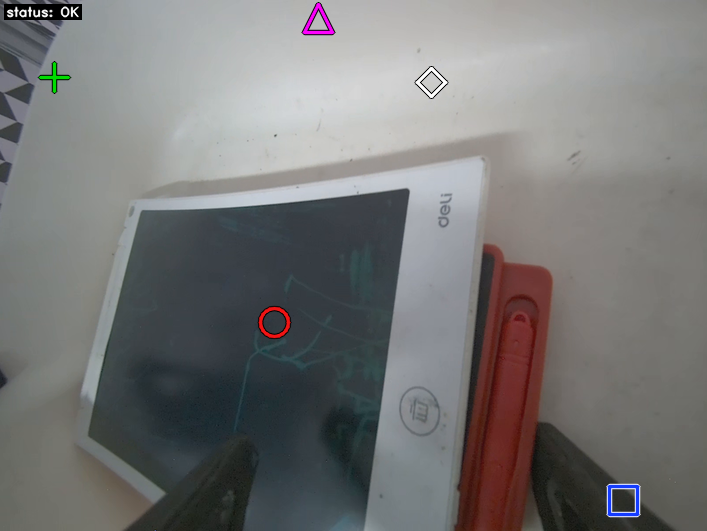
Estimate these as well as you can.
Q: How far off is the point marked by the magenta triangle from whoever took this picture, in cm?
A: I'd say 12.6 cm.
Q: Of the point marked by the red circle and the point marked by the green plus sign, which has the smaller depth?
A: It looks like the point marked by the red circle is nearer.
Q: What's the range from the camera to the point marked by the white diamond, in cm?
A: Depth: 12.6 cm.
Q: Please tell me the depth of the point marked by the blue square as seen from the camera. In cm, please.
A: Maybe 6.0 cm.
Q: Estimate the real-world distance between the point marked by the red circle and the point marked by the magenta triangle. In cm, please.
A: I'd say 12.2 cm.
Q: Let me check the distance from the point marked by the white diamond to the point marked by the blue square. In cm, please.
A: Just about 13.7 cm.
